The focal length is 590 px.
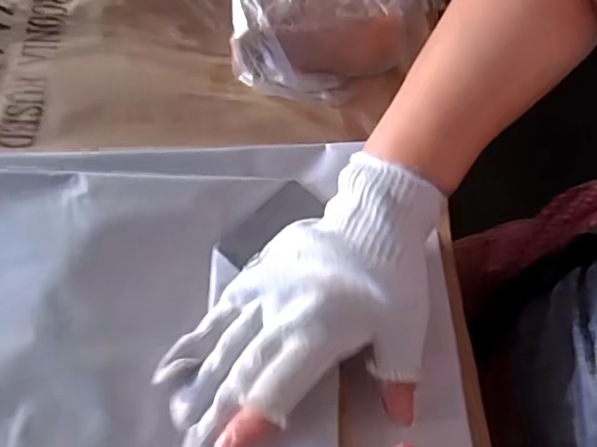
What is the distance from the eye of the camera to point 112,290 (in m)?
0.364

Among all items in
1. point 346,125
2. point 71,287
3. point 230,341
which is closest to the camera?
point 230,341

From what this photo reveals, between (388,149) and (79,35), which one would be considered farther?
(79,35)

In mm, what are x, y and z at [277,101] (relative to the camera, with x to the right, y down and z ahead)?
(-14, -90, 430)

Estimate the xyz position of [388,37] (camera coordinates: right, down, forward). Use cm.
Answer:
(6.6, -13.4, 41.4)

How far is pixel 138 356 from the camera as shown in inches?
13.63

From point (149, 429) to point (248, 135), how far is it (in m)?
0.201

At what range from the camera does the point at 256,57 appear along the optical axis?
41.9 cm

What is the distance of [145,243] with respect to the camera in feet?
1.243

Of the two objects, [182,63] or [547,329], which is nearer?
[547,329]

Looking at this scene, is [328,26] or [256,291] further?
[328,26]

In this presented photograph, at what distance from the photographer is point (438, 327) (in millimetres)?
359

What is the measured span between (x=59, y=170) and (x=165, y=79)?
100 mm

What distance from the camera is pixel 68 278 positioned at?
1.197 feet

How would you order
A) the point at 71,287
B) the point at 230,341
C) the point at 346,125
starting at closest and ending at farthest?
the point at 230,341, the point at 71,287, the point at 346,125

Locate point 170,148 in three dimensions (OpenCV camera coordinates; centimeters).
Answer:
(-8.6, -5.2, 41.4)

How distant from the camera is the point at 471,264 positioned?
0.499 m

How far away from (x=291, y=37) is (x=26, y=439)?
11.43 inches

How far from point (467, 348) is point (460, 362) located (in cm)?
1.0

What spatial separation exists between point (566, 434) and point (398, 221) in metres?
0.149

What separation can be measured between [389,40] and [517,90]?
0.388ft

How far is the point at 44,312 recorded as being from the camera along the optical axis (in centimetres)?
35.5

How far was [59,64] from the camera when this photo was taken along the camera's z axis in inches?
17.90
